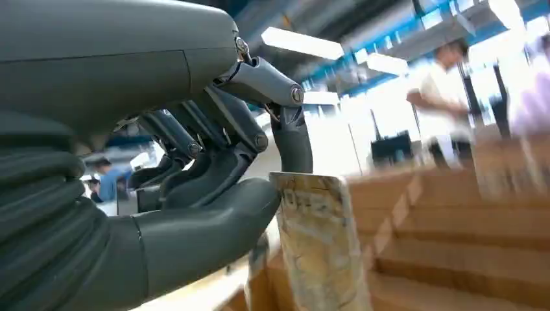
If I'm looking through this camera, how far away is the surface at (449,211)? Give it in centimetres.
18.8 centimetres
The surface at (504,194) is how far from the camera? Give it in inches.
6.9 inches
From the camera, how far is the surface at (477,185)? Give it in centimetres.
18.9 centimetres
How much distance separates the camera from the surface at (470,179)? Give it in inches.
7.8 inches
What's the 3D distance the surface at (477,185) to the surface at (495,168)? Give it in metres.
0.016 metres
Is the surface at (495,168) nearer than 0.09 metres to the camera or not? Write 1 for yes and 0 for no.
0
